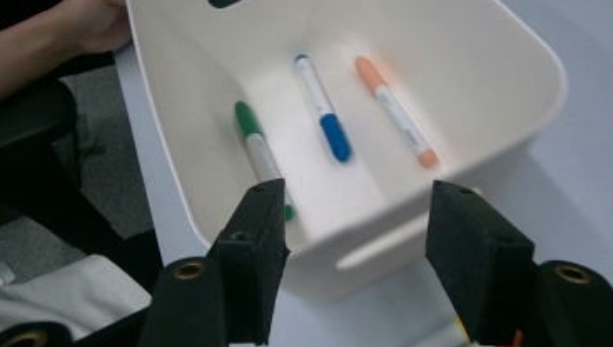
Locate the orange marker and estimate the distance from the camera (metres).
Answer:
[398, 112], 0.315 metres

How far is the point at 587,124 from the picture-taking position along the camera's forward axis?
0.297 meters

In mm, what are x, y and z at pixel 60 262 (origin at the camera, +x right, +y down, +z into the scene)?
(-769, 281, 1162)

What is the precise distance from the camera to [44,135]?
0.380 metres

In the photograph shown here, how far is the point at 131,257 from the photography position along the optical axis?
1.402 ft

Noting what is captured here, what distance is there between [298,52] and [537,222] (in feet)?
0.878

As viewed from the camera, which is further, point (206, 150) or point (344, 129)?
point (344, 129)

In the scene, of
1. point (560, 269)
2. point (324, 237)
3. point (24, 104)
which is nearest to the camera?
point (560, 269)

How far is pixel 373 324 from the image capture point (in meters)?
0.257

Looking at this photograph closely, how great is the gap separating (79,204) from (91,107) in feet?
3.735

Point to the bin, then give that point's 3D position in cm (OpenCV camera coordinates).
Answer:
(510,120), at (12.0, -3.1, 20.8)

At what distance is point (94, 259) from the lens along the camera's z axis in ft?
1.402

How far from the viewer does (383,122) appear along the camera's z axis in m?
0.329

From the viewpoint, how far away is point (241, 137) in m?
0.338

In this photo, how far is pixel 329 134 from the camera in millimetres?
320

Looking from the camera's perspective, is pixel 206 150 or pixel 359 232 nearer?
pixel 359 232

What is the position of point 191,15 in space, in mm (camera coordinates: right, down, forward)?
(-96, -133, 311)

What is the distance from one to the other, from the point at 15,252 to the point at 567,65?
152.4 centimetres

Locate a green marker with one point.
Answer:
(256, 147)

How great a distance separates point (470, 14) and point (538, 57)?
0.059m
